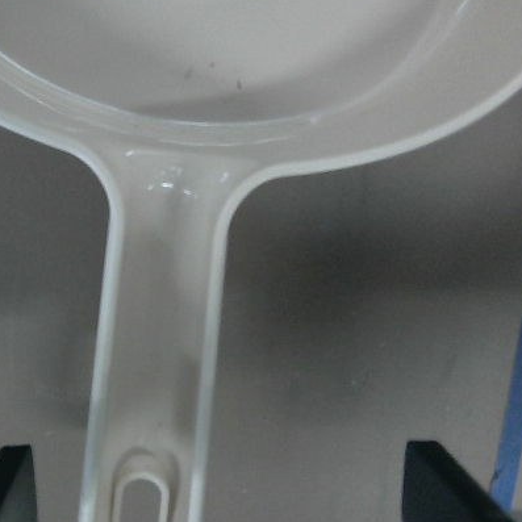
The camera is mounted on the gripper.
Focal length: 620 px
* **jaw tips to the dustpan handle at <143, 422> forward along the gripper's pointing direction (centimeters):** 0.7
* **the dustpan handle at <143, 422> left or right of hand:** left
